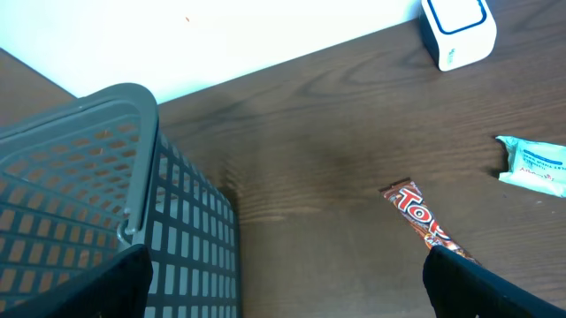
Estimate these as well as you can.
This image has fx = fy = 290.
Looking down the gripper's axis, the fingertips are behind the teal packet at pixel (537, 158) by 10.8 in.
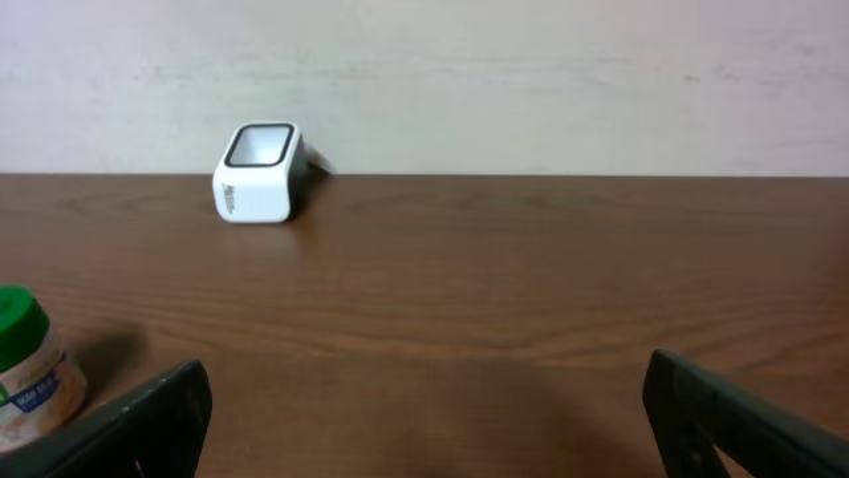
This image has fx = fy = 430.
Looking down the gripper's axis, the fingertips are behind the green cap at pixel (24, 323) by 5.2 in.
